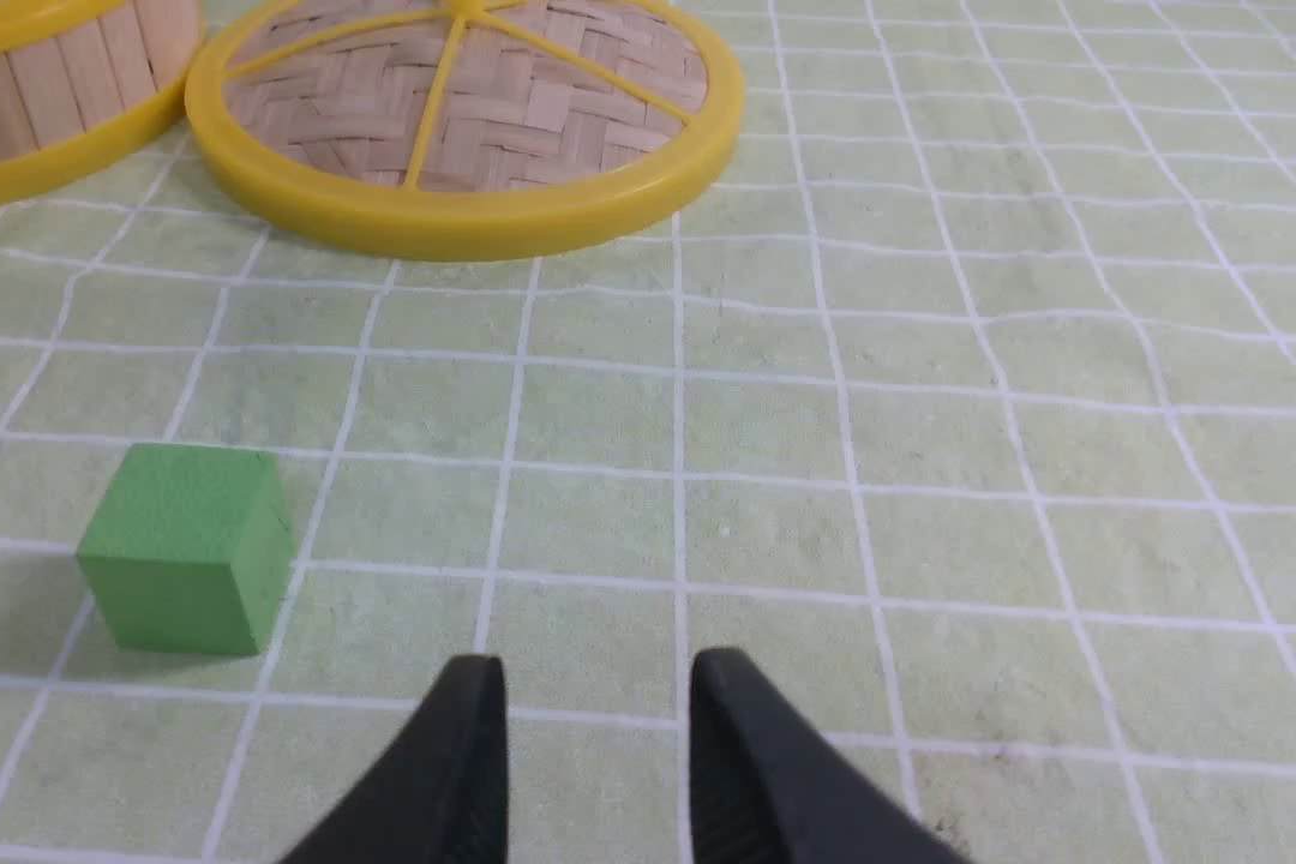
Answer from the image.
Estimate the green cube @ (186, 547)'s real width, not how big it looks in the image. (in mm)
51

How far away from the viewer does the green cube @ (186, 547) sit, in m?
0.234

